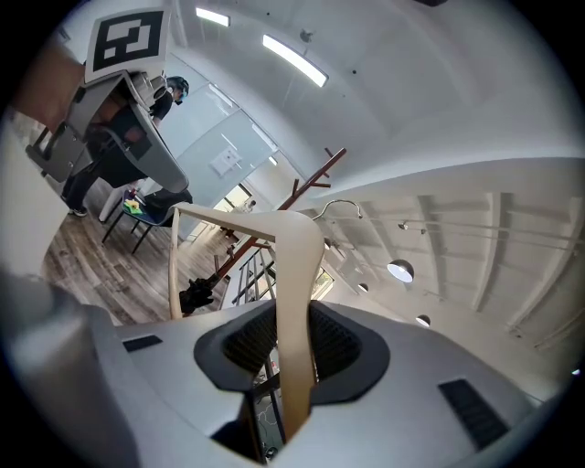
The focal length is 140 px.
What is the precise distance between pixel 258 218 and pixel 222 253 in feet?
11.341

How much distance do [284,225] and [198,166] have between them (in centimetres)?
270.7

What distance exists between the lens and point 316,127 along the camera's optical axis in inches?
95.13

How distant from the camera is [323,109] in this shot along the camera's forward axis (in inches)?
82.59

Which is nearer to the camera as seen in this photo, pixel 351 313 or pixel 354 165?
pixel 351 313

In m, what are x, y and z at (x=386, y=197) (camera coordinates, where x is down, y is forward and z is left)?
(-0.350, 1.199, -0.913)

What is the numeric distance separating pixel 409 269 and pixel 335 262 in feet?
11.094

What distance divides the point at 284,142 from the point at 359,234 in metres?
3.643

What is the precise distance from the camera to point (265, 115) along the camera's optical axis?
2155 millimetres

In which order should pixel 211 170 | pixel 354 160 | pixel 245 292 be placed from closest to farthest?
pixel 245 292 < pixel 211 170 < pixel 354 160

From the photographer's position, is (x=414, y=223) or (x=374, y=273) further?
(x=374, y=273)

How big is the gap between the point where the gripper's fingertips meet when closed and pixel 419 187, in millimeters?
1303

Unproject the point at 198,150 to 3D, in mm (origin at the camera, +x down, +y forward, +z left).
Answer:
(-1456, 1928, 1669)

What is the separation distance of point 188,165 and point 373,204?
4.065m

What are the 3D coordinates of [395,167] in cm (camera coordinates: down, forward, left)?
(-66.9, 114.6, -103.4)

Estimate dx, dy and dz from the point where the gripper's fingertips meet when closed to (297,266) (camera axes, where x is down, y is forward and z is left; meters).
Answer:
(-0.026, 0.003, -0.010)

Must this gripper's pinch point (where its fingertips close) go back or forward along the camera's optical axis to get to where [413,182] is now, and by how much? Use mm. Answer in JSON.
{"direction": "forward", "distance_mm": 745}

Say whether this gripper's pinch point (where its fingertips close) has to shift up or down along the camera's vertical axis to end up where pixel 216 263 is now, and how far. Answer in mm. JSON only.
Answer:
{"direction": "down", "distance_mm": 87}

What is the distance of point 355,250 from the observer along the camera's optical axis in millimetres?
5274

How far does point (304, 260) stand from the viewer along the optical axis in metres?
0.112

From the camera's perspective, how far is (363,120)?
5.837ft

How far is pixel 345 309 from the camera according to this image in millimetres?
81

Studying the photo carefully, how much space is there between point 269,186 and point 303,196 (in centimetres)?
246.3

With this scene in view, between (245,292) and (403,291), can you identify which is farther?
(403,291)

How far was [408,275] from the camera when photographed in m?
1.821

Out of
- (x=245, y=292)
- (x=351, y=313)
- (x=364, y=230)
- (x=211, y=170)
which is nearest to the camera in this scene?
(x=351, y=313)

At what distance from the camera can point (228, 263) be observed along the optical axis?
56.5 centimetres
